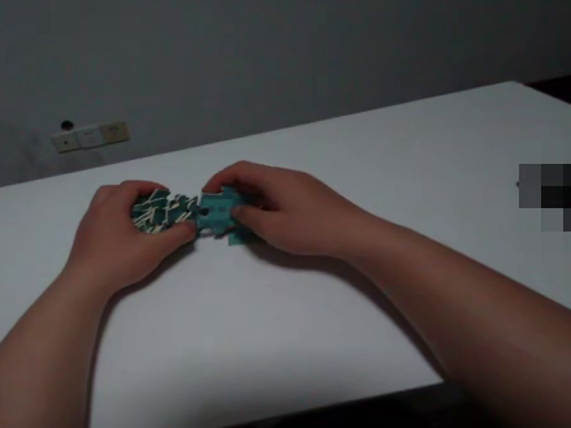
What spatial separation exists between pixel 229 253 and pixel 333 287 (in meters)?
0.105

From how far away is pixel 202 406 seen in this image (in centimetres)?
26.8

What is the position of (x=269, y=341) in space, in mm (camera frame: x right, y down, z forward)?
(-12, 135, 317)

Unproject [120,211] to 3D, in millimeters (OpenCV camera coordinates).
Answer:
(-142, -5, 332)

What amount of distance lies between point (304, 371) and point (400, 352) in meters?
0.075

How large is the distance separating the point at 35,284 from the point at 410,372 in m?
0.334

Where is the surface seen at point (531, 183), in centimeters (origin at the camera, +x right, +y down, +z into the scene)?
(22.9, -3.2, 48.1)

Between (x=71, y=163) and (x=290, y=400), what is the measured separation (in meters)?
1.227

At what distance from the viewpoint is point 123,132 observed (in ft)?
4.075

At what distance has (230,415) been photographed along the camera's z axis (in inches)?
10.55

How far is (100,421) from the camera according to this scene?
0.248 metres

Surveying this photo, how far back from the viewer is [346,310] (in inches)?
13.82

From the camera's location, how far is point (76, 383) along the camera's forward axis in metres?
0.241

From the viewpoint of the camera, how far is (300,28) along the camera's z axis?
1.384 metres

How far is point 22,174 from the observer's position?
1.190 meters

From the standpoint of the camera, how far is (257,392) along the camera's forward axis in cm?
28.2

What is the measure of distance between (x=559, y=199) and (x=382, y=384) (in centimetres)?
29.9
